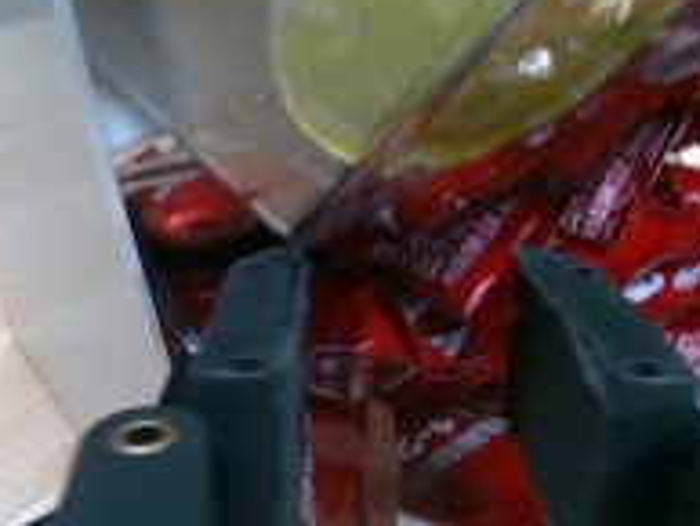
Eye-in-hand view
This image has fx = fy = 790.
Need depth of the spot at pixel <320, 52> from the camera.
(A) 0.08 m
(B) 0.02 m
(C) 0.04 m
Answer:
A
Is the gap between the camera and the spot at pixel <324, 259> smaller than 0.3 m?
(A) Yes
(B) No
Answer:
A
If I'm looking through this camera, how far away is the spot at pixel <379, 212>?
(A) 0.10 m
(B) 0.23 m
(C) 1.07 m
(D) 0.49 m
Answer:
A
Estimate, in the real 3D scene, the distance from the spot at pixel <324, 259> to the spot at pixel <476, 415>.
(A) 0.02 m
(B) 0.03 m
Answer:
B
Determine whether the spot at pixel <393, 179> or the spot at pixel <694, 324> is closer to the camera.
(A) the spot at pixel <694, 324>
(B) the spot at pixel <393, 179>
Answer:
B
